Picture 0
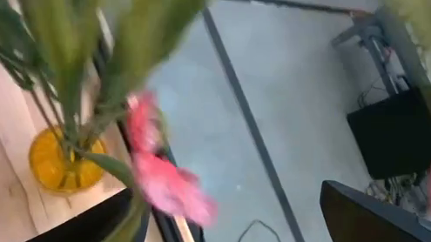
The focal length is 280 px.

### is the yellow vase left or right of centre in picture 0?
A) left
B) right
A) left

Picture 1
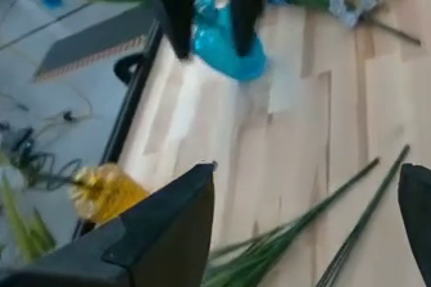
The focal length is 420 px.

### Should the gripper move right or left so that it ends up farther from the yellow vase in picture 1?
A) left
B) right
B) right

